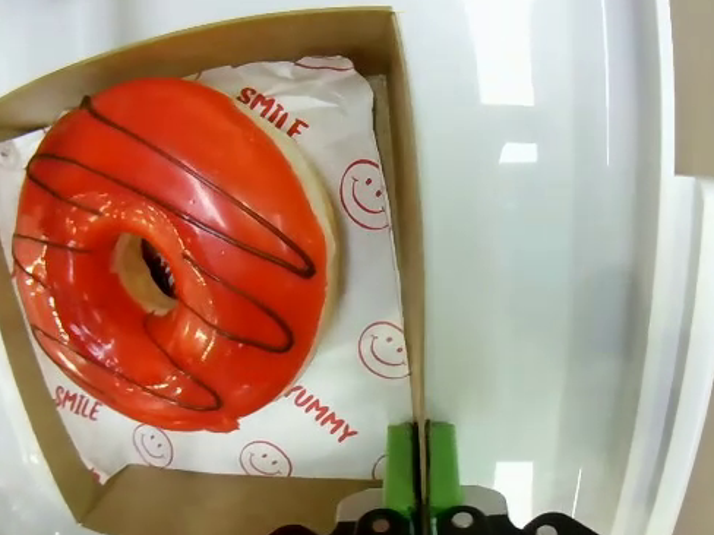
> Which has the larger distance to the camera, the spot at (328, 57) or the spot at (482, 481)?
The spot at (482, 481)
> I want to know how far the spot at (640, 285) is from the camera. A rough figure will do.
0.12 meters
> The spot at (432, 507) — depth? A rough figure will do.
0.10 meters
